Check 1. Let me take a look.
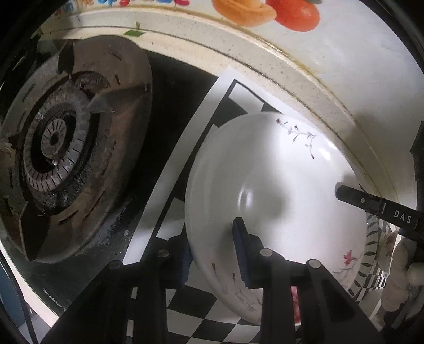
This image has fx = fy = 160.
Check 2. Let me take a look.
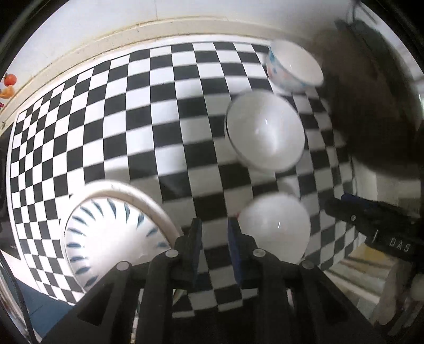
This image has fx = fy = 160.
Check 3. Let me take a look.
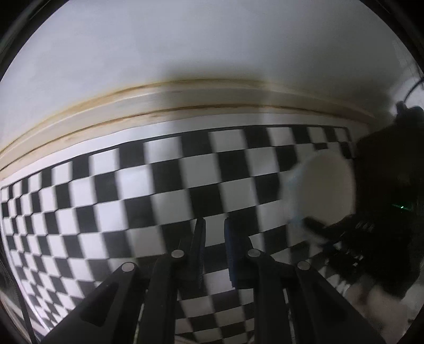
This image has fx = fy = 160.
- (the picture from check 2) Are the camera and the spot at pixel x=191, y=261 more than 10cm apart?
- no
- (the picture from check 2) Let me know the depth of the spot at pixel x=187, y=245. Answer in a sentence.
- The distance from the camera to the spot at pixel x=187, y=245 is 8.7cm.
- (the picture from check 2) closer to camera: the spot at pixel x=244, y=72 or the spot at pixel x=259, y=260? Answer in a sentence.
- From the camera's viewpoint, the closer of the spot at pixel x=244, y=72 and the spot at pixel x=259, y=260 is the spot at pixel x=259, y=260.
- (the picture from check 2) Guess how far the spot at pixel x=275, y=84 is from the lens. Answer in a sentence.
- The photo places the spot at pixel x=275, y=84 at a depth of 27.6cm.
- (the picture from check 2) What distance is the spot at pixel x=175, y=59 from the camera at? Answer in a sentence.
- Seen from the camera, the spot at pixel x=175, y=59 lies at a depth of 25.1cm.
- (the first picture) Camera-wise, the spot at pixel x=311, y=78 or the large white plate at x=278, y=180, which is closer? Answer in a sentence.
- Of the spot at pixel x=311, y=78 and the large white plate at x=278, y=180, nearest the camera position is the large white plate at x=278, y=180.
